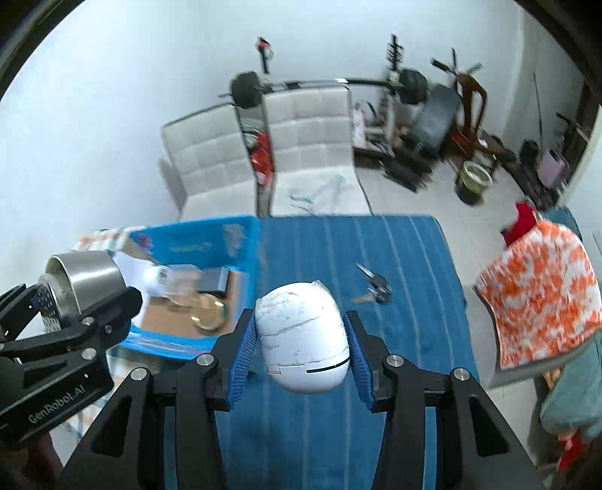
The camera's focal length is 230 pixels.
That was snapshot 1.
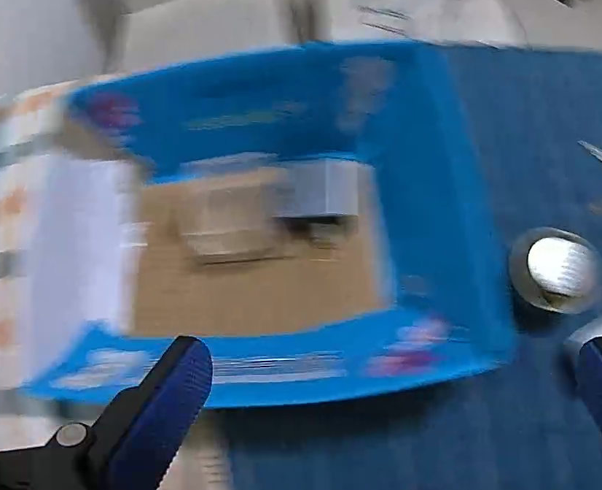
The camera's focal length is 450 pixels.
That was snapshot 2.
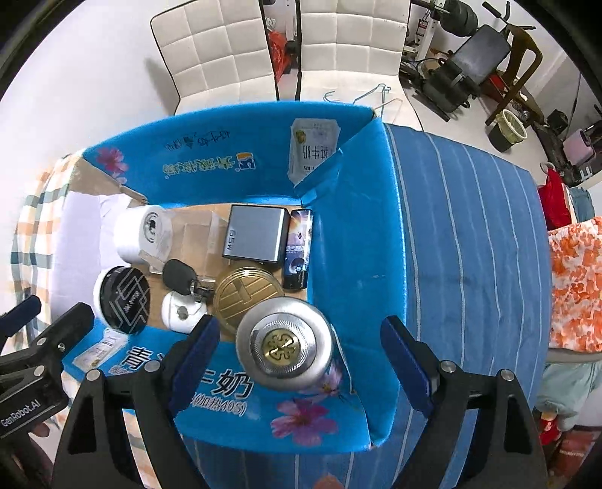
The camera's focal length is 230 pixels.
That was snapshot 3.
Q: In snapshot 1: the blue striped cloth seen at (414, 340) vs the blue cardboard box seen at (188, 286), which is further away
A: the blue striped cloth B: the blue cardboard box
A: B
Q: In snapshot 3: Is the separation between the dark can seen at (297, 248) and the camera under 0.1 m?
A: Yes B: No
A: B
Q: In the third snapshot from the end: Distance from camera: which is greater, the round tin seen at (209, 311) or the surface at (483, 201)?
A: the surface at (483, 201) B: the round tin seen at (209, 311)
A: A
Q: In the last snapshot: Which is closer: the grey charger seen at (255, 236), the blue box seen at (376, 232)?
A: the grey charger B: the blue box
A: B
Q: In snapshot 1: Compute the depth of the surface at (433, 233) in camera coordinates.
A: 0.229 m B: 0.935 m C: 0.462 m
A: C
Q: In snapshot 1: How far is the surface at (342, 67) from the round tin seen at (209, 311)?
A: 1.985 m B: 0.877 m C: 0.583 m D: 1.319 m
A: A
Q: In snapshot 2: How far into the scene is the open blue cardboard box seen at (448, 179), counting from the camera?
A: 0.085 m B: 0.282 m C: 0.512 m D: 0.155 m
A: B
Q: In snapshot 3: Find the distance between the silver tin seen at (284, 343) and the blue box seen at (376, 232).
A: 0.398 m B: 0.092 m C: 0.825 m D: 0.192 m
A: B
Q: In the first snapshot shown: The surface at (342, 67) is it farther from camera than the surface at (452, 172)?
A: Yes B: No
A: B
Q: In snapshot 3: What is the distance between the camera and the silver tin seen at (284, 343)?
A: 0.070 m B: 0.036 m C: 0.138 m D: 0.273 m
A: C
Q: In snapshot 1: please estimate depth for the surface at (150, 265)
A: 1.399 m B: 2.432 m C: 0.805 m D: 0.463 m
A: D
